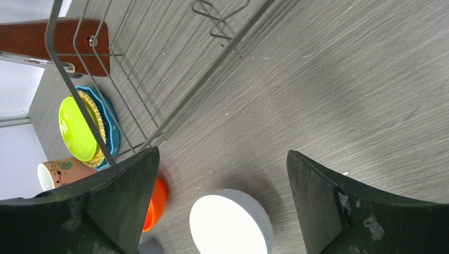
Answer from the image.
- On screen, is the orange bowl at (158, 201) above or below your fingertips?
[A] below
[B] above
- [A]
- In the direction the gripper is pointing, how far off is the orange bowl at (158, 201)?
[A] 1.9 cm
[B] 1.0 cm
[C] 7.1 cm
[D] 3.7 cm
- [C]
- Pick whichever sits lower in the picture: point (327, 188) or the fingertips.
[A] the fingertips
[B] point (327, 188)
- [B]
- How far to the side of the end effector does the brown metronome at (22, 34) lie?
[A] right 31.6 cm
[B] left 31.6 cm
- [B]
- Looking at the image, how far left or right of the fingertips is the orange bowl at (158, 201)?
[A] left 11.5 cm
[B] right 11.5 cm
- [A]
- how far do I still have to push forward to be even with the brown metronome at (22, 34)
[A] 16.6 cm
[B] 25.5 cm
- [B]
